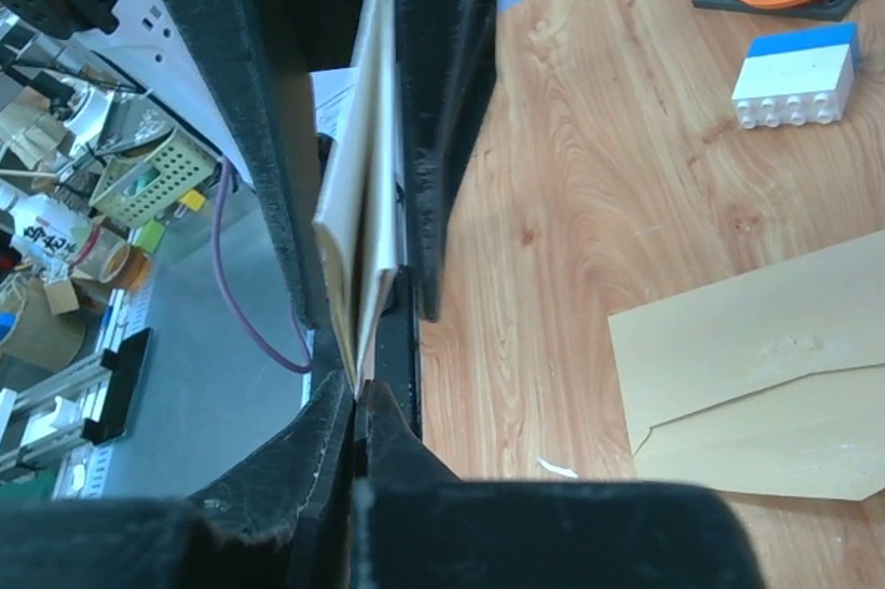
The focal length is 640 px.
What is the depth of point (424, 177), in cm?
13.5
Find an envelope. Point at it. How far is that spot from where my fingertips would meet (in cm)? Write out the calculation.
Where the fingertips would meet: at (358, 390), depth ≈ 14.9 cm
Envelope: at (819, 375), depth ≈ 36.8 cm
Ahead = object depth − fingertip depth = 36.8 − 14.9 = 21.9 cm
Right of the fingertips ≈ 26.1 cm
Down from the fingertips ≈ 1.8 cm
Total distance = √(ahead² + right² + down²) = √(21.9² + 26.1² + 1.8²) = 34.1 cm
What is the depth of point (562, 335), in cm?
48.8
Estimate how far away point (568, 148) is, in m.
0.576
